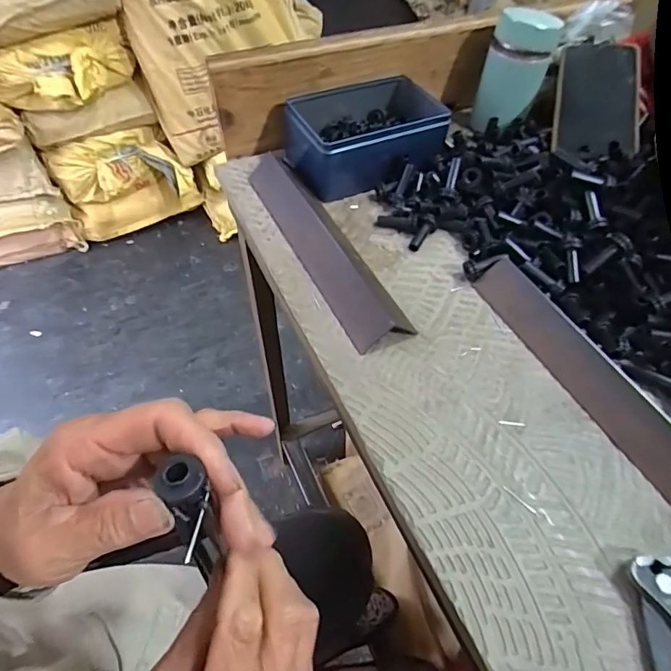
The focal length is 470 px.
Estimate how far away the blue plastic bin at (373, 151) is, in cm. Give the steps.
Endpoints: (285, 153), (451, 117)
Actual size: about 17.4 cm
Size in the image = sqrt((451 - 285)^2 + (153 - 117)^2) = 170 px
Distance = focal length * actual size / size in the image = 470 * 17.4 / 170 = 48.1 cm
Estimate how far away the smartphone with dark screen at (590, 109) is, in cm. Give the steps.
Endpoints: (591, 43), (591, 157)
Actual size: about 11.4 cm
Size in the image = 157 - 43 = 114 px
Distance = focal length * actual size / size in the image = 470 * 11.4 / 114 = 47.0 cm
